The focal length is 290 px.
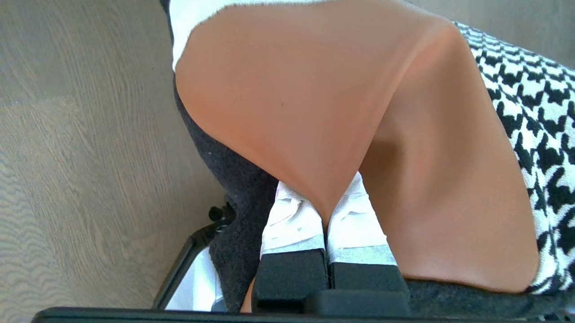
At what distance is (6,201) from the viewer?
51.1cm

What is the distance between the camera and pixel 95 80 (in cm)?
56.2

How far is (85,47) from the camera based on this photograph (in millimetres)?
553

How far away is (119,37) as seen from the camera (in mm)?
562

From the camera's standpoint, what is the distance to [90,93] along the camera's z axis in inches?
21.97

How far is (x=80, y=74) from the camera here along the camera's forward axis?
0.554 metres

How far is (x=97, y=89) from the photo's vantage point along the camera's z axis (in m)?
0.562
